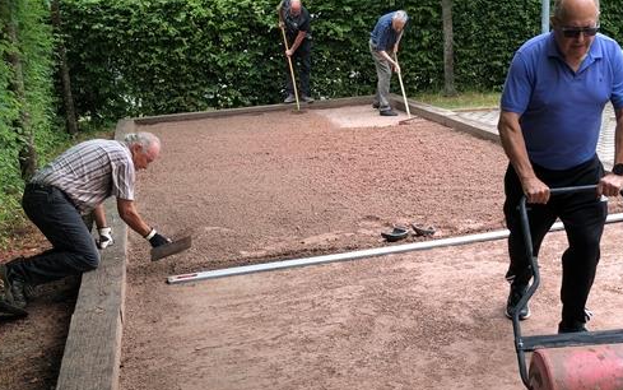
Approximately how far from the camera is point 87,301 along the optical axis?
4.90m

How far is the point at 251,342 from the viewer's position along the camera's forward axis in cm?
452

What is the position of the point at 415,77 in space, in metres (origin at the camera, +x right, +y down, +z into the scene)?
(2.13, -2.39, 15.85)

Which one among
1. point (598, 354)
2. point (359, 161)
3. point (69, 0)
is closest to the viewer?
point (598, 354)

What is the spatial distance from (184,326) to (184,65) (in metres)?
10.6

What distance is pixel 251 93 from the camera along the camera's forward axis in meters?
15.5

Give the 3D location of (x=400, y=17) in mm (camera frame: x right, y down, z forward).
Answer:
(1457, -2887, 12736)

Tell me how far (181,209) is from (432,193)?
8.21 ft

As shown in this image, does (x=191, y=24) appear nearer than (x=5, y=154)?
No

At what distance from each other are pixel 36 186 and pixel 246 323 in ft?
5.73

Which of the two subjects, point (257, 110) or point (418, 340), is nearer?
point (418, 340)

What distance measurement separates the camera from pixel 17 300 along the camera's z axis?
17.0 feet

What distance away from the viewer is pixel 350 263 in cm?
586

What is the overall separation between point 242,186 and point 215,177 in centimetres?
69

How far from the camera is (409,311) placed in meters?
4.80

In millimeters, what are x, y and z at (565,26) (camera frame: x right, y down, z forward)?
(1141, -759, 3481)

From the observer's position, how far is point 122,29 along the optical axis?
14.4m

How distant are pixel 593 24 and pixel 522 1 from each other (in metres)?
13.2

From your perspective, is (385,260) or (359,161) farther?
(359,161)

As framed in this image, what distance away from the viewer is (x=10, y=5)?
24.6 ft

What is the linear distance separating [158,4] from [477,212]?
9.36 metres

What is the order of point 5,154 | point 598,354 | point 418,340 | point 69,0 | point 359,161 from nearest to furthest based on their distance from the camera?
point 598,354, point 418,340, point 5,154, point 359,161, point 69,0

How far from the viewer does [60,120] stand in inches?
542
